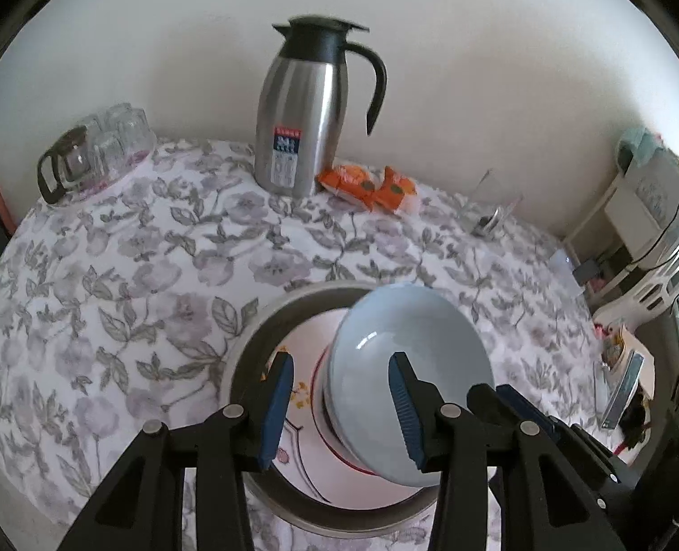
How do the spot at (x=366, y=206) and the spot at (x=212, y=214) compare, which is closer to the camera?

the spot at (x=212, y=214)

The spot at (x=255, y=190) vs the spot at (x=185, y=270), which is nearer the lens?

the spot at (x=185, y=270)

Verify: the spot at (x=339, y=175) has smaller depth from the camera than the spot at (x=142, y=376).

no

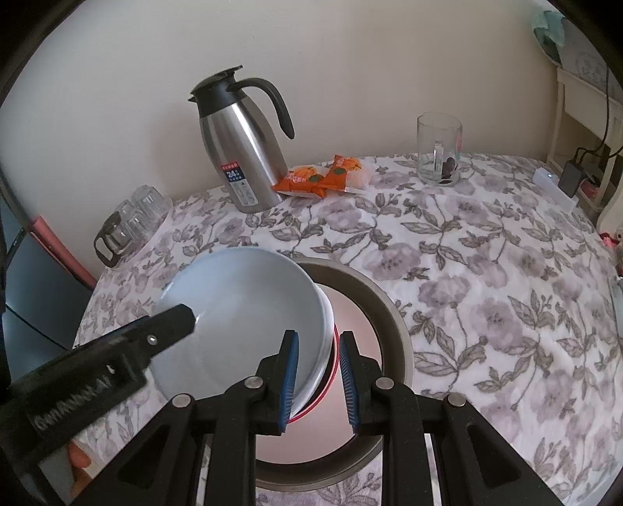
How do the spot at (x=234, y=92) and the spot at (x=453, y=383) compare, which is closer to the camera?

the spot at (x=453, y=383)

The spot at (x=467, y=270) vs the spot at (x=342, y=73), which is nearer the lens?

the spot at (x=467, y=270)

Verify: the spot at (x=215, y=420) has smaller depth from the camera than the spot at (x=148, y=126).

yes

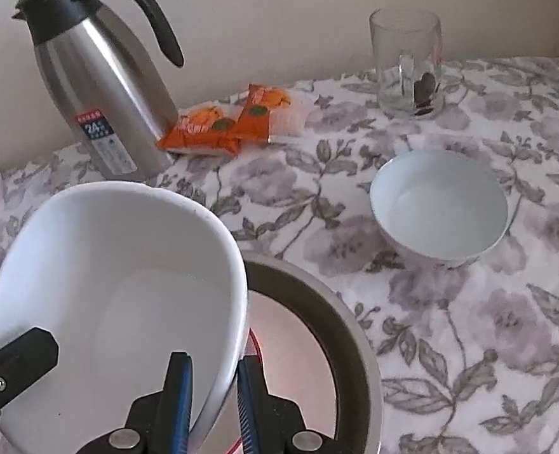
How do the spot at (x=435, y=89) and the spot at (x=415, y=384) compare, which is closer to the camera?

the spot at (x=415, y=384)

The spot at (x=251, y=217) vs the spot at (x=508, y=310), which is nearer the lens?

the spot at (x=508, y=310)

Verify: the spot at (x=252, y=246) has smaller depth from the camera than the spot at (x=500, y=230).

no

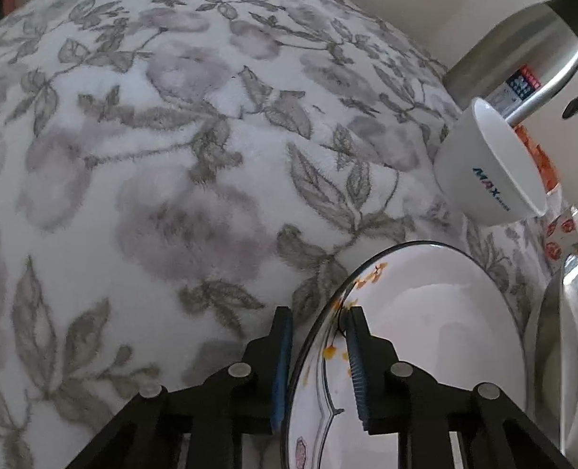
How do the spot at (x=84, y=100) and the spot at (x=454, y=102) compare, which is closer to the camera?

the spot at (x=84, y=100)

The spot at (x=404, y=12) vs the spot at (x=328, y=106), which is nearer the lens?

the spot at (x=328, y=106)

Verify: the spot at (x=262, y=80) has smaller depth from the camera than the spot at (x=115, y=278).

no

